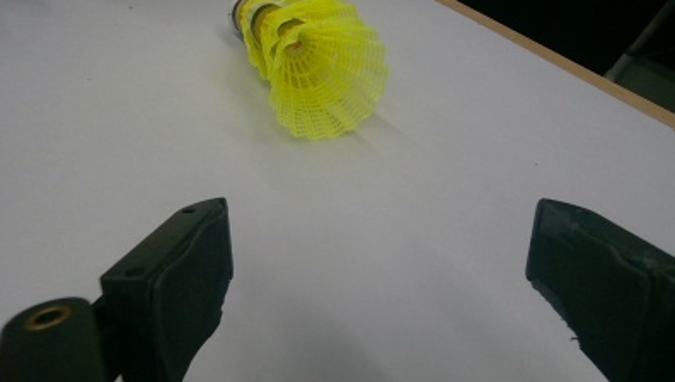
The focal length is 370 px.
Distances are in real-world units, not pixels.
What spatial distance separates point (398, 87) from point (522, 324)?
0.565 ft

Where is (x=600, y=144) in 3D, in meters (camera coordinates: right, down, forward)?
(0.192, -0.034, 0.263)

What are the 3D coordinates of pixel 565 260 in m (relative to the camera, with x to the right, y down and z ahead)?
(0.051, 0.015, 0.081)

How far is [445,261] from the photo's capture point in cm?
16.4

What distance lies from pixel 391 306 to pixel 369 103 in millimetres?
114

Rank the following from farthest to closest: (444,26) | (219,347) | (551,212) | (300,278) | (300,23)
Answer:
(444,26)
(300,23)
(300,278)
(219,347)
(551,212)

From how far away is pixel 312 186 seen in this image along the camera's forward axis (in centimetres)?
18.0

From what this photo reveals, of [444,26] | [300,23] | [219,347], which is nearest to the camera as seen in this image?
[219,347]

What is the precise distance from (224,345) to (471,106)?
223 millimetres

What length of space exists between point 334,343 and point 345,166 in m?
0.093

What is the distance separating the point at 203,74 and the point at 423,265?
0.172 metres

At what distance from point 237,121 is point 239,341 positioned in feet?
0.393

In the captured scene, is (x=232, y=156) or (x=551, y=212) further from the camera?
(x=232, y=156)

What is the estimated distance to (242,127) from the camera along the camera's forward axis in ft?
0.659

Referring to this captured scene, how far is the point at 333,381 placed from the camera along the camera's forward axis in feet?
0.400

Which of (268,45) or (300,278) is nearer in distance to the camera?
(300,278)

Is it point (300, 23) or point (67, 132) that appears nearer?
point (67, 132)

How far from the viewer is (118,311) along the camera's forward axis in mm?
63

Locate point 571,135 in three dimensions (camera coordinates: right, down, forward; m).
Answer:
(0.170, -0.040, 0.263)

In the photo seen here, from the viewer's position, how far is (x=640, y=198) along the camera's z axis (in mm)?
226

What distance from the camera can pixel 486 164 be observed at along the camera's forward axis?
21.9 centimetres

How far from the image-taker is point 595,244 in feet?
0.238

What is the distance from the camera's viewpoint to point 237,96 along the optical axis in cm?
21.9
